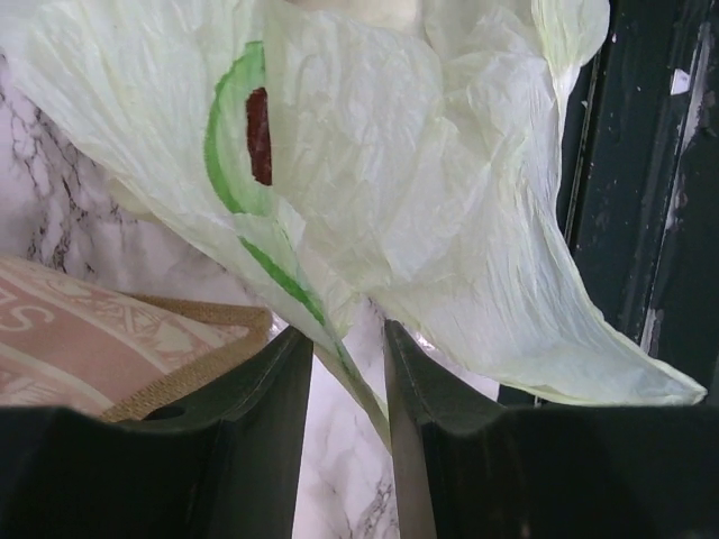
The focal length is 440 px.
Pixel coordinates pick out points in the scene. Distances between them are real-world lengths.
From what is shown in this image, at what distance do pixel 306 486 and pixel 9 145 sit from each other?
30.0 cm

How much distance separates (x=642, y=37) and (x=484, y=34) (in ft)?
0.375

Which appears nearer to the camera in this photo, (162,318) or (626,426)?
(626,426)

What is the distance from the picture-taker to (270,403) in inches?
3.47

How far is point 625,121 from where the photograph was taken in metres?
0.296

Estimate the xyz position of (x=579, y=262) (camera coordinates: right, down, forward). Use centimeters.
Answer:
(15.3, -0.9, 31.0)

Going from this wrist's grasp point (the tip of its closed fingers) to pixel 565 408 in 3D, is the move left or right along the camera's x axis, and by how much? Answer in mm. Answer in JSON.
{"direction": "right", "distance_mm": 22}

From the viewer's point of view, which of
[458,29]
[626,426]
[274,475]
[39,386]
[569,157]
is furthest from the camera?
[569,157]

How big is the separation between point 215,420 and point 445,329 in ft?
0.613

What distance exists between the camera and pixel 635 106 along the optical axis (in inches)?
11.59

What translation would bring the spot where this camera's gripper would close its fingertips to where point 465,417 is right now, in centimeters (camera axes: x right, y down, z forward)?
(2.3, 0.4, -7.9)

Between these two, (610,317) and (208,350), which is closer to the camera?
(208,350)

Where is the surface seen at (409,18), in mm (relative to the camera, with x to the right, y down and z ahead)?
(29, -159, 271)

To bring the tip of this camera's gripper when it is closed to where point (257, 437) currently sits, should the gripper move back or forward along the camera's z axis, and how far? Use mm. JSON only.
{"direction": "back", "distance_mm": 71}

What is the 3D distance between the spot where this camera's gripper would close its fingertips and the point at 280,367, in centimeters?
5.1

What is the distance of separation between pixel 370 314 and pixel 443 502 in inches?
9.79

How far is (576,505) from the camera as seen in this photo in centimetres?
2.9

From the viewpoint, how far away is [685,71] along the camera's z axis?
291mm

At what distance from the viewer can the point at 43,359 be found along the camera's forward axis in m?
0.167

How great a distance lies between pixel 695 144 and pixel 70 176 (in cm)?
41.5

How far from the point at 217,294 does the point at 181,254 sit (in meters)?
0.035

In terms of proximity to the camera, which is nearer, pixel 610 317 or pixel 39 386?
pixel 39 386

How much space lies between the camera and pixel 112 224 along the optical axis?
0.282 meters

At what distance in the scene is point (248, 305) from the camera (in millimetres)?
298

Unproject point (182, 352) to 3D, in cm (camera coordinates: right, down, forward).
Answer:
(-9.0, 3.8, 21.9)

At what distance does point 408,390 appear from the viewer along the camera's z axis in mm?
87

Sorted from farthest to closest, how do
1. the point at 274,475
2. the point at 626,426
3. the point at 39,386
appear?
the point at 39,386, the point at 274,475, the point at 626,426
